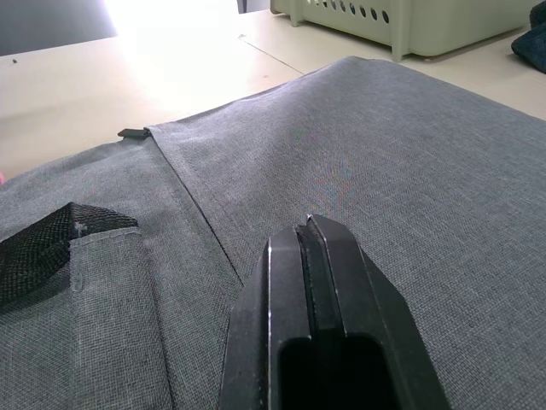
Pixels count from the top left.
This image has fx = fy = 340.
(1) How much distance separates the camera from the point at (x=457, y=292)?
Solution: 10.3 cm.
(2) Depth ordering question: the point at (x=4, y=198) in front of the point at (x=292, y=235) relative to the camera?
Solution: Nope.
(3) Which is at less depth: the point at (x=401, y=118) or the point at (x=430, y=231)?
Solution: The point at (x=430, y=231).
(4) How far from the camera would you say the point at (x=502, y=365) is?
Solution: 8.6 cm.
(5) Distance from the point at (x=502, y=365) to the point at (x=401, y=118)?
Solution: 14.9 cm.
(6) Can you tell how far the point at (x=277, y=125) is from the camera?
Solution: 20.4 cm.
